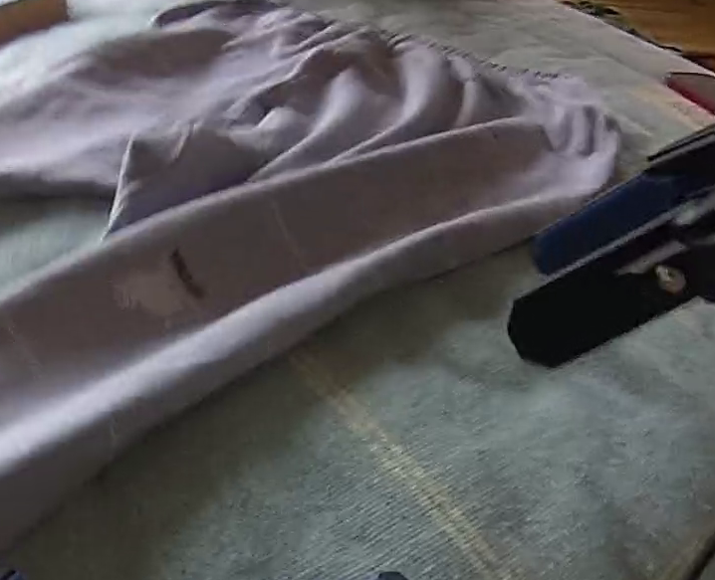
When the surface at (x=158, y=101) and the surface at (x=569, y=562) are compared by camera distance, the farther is the surface at (x=158, y=101).
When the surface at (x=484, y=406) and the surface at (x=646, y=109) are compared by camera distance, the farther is the surface at (x=646, y=109).
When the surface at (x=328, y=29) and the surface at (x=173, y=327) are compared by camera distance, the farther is the surface at (x=328, y=29).
